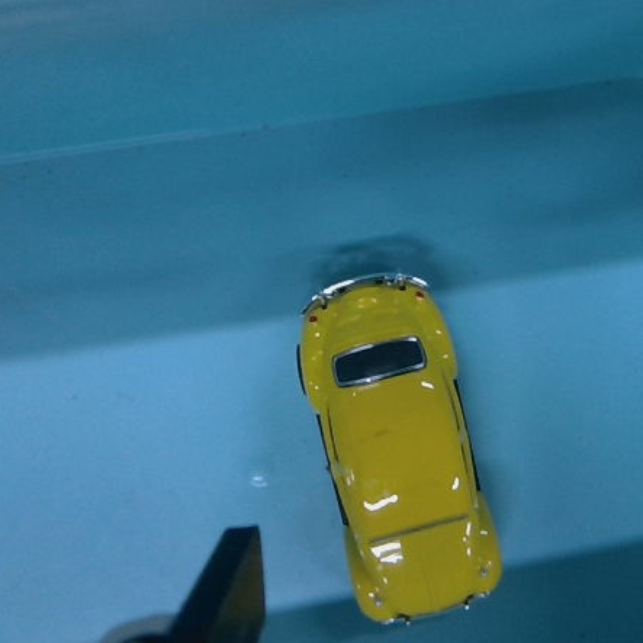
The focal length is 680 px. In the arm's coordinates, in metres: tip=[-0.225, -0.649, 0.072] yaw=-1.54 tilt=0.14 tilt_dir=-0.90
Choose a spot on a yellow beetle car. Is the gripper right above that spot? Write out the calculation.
Yellow beetle car: pixel (376, 359)
Going straight down, the gripper lands at: (442, 491)
Error right in the picture ~ -0.018 m
Error up in the picture ~ 0.039 m
Picture right, in the arm's axes = (cos(yaw), sin(yaw)) = (cos(-1.54), sin(-1.54)) = (0.031, -1.000)
Picture up, in the arm's axes = (-sin(yaw), cos(yaw)) = (1.000, 0.031)
Move = error right * picture right + error up * picture up = -0.018 * (0.031, -1.000) + 0.039 * (1.000, 0.031) = (0.038, 0.019) m
New position = tip + move = (-0.225, -0.649) + (0.038, 0.019) = (-0.187, -0.630) m
Length of the move = sqrt(0.038**2 + 0.019**2) = 0.042 m
Lined up (within 0.02 m)? 0.042 >= 0.02, so no
